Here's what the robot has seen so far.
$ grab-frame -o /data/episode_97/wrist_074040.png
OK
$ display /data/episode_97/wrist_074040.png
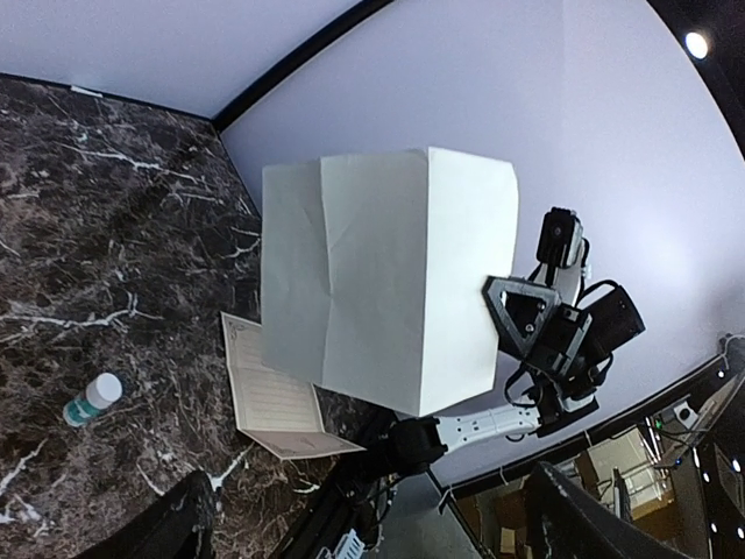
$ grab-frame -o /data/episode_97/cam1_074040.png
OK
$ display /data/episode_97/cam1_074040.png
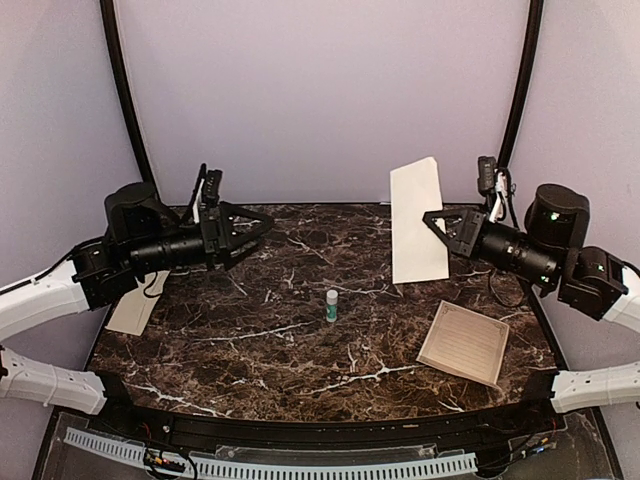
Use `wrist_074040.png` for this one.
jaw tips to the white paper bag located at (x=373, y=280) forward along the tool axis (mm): 196
